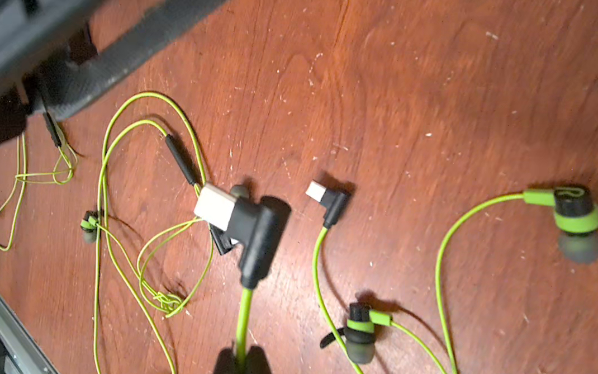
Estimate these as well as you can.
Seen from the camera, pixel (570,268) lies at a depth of 16 cm.
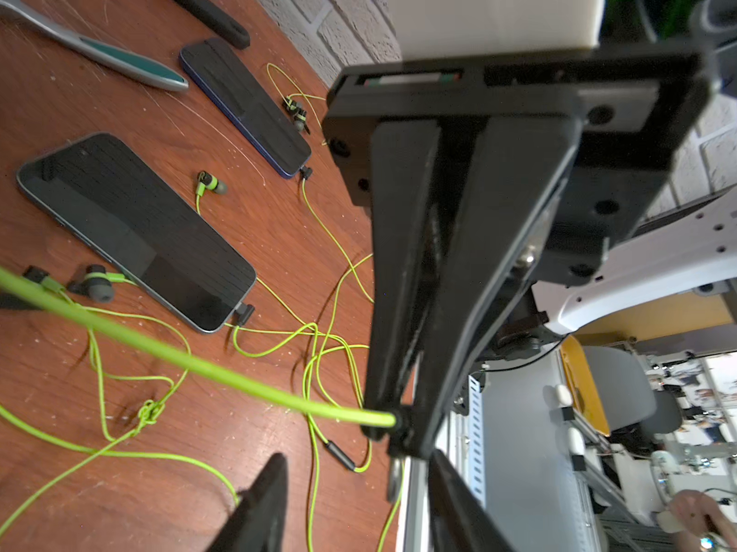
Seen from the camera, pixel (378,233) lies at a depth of 8 cm.
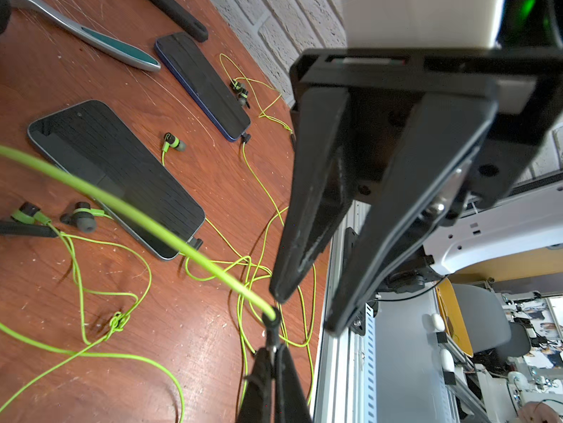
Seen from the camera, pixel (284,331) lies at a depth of 30 cm.
